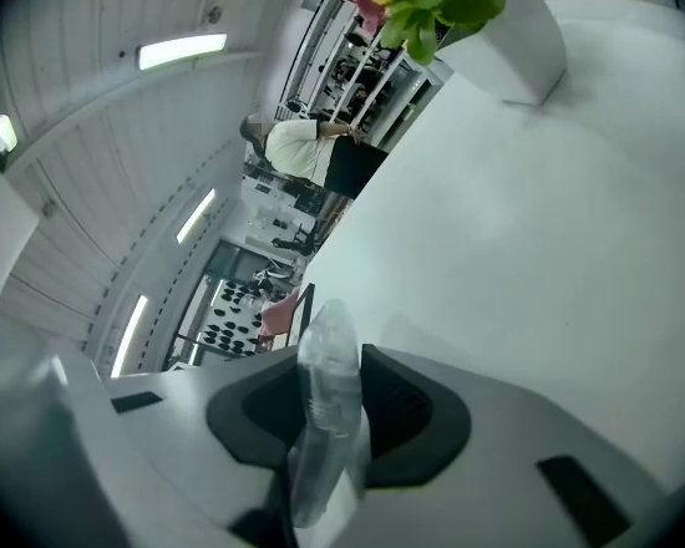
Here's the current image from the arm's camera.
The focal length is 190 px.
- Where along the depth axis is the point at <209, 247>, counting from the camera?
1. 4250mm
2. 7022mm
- 1. 4250mm
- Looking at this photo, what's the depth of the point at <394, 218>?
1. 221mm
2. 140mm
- 1. 221mm
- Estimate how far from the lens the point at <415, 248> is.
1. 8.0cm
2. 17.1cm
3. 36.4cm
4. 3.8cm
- 2. 17.1cm
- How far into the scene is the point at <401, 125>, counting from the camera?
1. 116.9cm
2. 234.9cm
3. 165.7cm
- 2. 234.9cm
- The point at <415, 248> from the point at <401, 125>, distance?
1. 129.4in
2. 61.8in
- 1. 129.4in
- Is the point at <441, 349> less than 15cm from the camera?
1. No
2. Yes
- 2. Yes
